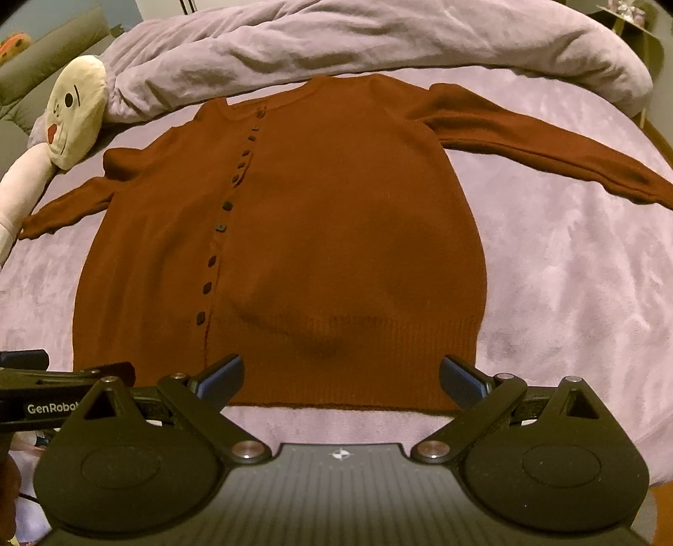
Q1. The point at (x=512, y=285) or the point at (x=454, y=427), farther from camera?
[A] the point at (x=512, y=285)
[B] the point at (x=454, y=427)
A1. A

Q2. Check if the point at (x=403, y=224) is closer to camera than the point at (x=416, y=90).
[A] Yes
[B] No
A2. A

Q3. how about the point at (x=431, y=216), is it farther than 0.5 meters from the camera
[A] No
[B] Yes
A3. A

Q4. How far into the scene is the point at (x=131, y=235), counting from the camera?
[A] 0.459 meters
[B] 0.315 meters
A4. B

